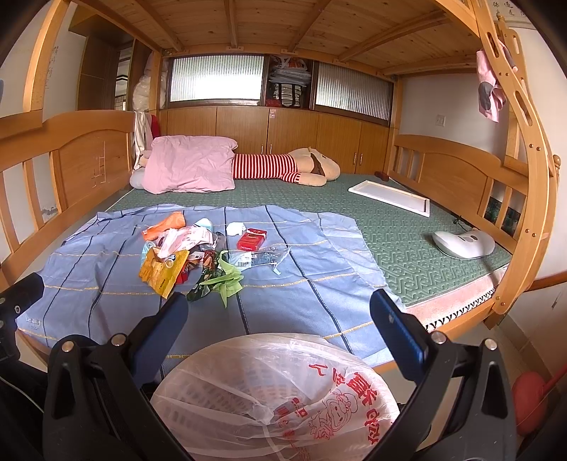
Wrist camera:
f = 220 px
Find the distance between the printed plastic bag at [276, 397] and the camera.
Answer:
approximately 27.8 centimeters
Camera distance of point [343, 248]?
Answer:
approximately 63.2 centimeters
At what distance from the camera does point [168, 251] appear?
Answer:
approximately 43.1 centimeters
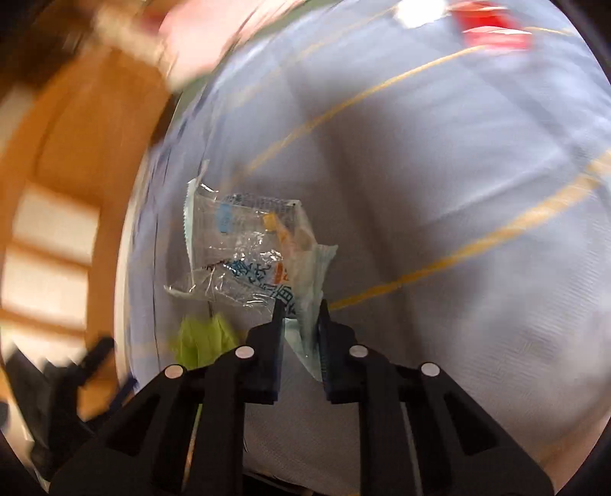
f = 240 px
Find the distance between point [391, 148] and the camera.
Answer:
approximately 14.6 centimeters
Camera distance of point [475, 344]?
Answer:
approximately 9.2 centimeters
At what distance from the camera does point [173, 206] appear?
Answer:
approximately 31.4 centimeters
